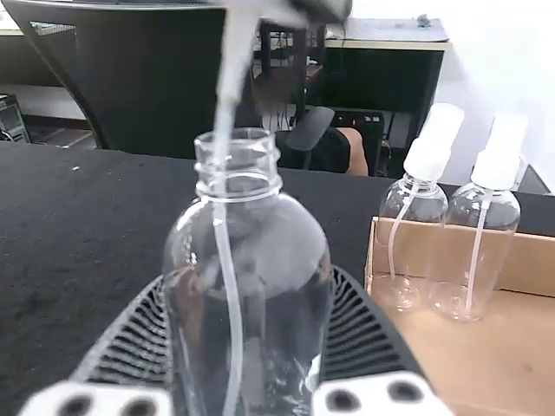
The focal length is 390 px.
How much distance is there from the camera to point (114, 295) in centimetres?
29.6

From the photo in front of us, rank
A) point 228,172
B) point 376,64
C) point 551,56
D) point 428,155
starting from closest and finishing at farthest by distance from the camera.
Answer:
point 228,172 < point 428,155 < point 551,56 < point 376,64

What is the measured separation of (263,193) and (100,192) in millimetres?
365

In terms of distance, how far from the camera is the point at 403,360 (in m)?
0.086

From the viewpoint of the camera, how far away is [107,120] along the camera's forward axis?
75.9 cm

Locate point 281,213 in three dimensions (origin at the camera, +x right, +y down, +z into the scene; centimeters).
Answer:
(0.2, 0.3, 10.0)

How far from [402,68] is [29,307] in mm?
1639

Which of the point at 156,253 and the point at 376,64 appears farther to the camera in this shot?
the point at 376,64

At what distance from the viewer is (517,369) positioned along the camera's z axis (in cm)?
24.0

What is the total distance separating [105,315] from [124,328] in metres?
0.209

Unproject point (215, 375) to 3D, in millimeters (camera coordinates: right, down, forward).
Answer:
(-14, 44, 100)

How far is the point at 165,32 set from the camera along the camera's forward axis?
635 millimetres

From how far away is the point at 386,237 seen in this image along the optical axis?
0.281 m

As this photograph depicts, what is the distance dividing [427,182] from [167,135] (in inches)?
23.16

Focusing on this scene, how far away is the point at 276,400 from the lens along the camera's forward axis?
0.105 metres

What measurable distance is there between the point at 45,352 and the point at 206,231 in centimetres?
22.9

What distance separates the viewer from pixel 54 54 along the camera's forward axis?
0.704 metres

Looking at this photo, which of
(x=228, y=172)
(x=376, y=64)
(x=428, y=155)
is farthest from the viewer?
(x=376, y=64)

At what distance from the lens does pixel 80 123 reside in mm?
2217

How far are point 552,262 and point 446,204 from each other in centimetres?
9.3

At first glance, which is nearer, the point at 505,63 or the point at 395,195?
the point at 395,195

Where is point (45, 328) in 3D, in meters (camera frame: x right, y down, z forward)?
(-0.157, 0.087, 0.274)

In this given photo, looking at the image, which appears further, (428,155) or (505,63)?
(505,63)
